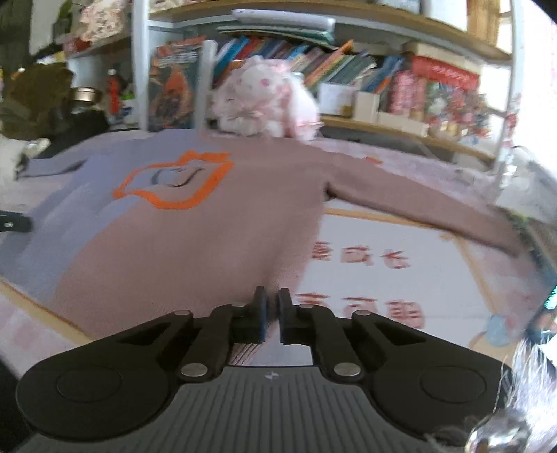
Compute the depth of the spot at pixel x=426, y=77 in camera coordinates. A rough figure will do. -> 46 cm
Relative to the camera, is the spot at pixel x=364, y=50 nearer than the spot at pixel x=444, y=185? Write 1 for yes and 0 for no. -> 0
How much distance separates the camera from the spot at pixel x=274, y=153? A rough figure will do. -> 39 cm
